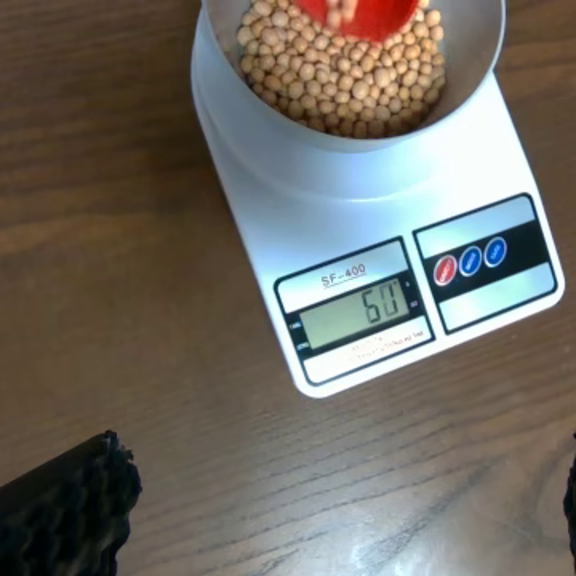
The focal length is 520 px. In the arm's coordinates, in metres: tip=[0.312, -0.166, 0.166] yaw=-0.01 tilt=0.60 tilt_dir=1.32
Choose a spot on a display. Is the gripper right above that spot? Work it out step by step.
Display: at (372, 306)
Where the gripper would land: (297, 396)
Error right in the picture ≈ 0.035 m
Error up in the picture ≈ 0.045 m
Picture right, in the arm's axes = (cos(yaw), sin(yaw)) = (cos(-0.01), sin(-0.01)) = (1.000, -0.010)
Picture up, in the arm's axes = (-sin(yaw), cos(yaw)) = (0.010, 1.000)
Move = error right × picture right + error up × picture up = 0.035 × (1.000, -0.010) + 0.045 × (0.010, 1.000) = (0.035, 0.045) m
New position = tip + move = (0.312, -0.166) + (0.035, 0.045) = (0.347, -0.121) m
Length of the move = √(0.035² + 0.045²) = 0.057 m
Lined up (within 0.02 m)? 0.057 ≥ 0.02, so no
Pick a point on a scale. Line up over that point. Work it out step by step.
Scale: at (396, 234)
Where the gripper would land: (297, 396)
Error right in the picture ≈ 0.045 m
Error up in the picture ≈ 0.080 m
Picture right, in the arm's axes = (cos(yaw), sin(yaw)) = (cos(-0.01), sin(-0.01)) = (1.000, -0.010)
Picture up, in the arm's axes = (-sin(yaw), cos(yaw)) = (0.010, 1.000)
Move = error right × picture right + error up × picture up = 0.045 × (1.000, -0.010) + 0.080 × (0.010, 1.000) = (0.046, 0.080) m
New position = tip + move = (0.312, -0.166) + (0.046, 0.080) = (0.358, -0.086) m
Length of the move = √(0.046² + 0.080²) = 0.092 m
Lined up to begin with (within 0.02 m)? 0.092 ≥ 0.02, so no
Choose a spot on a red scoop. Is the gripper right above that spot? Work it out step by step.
Red scoop: at (368, 26)
Where the gripper would land: (297, 396)
Error right in the picture ≈ 0.021 m
Error up in the picture ≈ 0.157 m
Picture right, in the arm's axes = (cos(yaw), sin(yaw)) = (cos(-0.01), sin(-0.01)) = (1.000, -0.010)
Picture up, in the arm's axes = (-sin(yaw), cos(yaw)) = (0.010, 1.000)
Move = error right × picture right + error up × picture up = 0.021 × (1.000, -0.010) + 0.157 × (0.010, 1.000) = (0.023, 0.157) m
New position = tip + move = (0.312, -0.166) + (0.023, 0.157) = (0.335, -0.009) m
Length of the move = √(0.023² + 0.157²) = 0.159 m
Lined up (within 0.02 m)? 0.159 ≥ 0.02, so no
